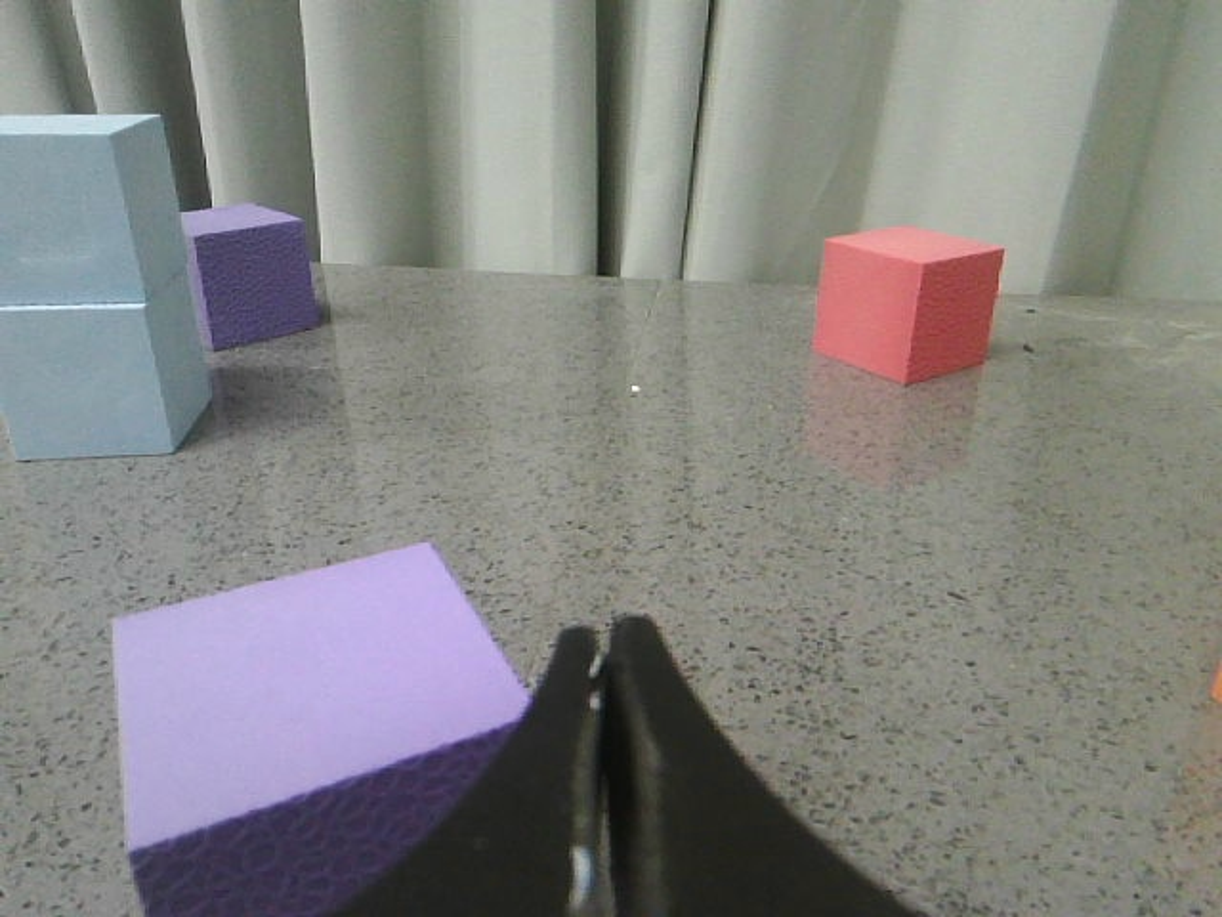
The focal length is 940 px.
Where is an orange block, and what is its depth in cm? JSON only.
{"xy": [905, 291], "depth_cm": 44.1}
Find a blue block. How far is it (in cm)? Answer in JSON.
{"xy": [90, 234], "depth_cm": 34.0}
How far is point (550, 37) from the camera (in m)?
0.577
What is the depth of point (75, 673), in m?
0.255
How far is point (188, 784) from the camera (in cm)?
13.9
